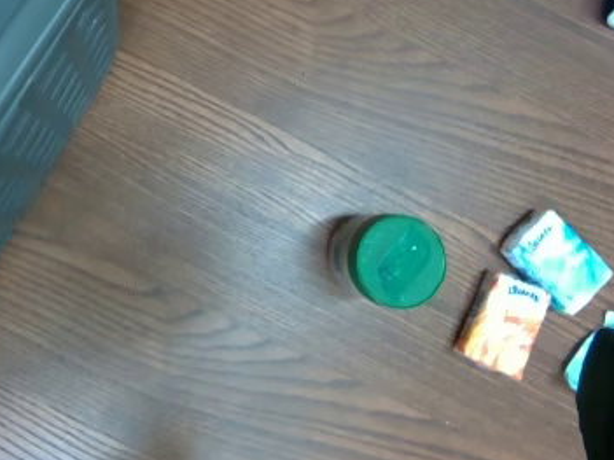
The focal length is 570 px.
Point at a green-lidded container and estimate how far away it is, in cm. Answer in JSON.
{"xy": [385, 247], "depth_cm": 39.5}
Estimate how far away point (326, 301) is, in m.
0.473
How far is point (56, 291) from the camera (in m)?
0.456
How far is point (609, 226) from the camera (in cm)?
49.9
